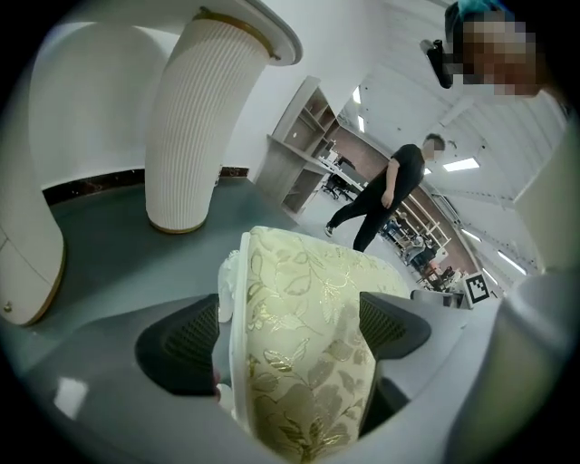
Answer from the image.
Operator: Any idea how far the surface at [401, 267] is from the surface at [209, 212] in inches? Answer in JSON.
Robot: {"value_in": 179.4}
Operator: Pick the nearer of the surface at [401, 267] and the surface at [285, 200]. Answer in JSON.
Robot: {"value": "surface at [285, 200]"}
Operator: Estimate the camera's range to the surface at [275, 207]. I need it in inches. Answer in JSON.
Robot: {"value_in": 42.6}
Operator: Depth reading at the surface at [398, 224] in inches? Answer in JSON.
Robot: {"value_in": 159.5}
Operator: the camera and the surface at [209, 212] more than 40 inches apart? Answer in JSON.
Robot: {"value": false}
